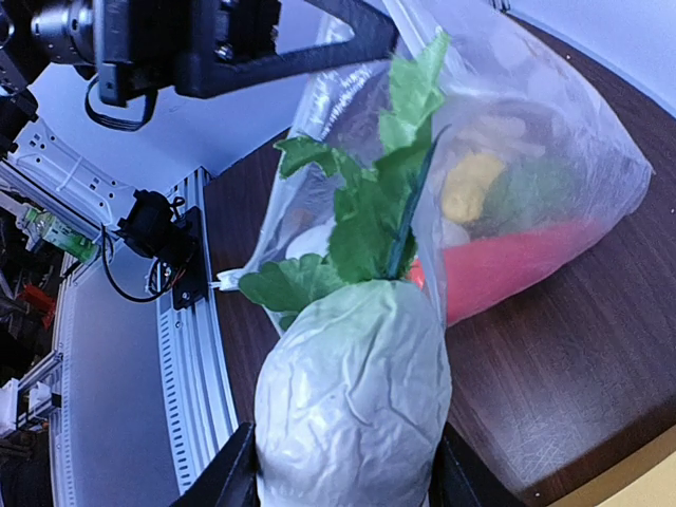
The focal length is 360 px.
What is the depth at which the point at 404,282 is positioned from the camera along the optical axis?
3.60 inches

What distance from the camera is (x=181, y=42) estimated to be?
11.3cm

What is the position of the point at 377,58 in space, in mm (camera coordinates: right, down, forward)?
(12, -70, 116)

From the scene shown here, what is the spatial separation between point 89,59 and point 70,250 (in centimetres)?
77.1

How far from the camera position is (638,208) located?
0.304 metres

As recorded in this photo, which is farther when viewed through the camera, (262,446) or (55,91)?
(55,91)

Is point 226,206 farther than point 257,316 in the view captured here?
Yes

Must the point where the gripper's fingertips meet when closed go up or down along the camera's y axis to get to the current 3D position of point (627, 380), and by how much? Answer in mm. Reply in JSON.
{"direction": "down", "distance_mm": 65}

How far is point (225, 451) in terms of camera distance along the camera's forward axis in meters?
0.075

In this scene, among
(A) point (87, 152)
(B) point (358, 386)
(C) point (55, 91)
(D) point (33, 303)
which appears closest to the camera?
(B) point (358, 386)

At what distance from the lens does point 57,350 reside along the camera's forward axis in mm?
657

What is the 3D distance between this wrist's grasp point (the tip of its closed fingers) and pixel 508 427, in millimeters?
259

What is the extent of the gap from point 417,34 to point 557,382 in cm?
31.0

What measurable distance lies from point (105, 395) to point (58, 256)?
11.583 ft

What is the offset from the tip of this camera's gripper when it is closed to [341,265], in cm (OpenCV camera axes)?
(-0.2, -5.1, 0.5)

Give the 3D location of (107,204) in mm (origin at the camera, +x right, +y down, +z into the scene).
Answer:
(-319, -63, 410)

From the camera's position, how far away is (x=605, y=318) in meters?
0.278

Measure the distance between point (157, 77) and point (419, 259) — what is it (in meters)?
0.123

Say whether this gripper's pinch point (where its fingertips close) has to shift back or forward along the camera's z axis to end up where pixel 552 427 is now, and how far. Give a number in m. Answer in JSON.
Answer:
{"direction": "forward", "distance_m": 0.166}

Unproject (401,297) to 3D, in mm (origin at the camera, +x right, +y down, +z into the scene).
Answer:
(14, 11, 86)

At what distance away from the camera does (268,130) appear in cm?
68.0

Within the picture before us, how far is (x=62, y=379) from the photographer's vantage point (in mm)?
598

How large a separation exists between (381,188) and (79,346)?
2.667 feet

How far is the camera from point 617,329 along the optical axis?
26.8 centimetres

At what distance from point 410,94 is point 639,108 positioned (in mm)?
489

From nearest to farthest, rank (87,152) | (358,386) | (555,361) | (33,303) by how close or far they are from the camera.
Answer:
(358,386) < (555,361) < (87,152) < (33,303)
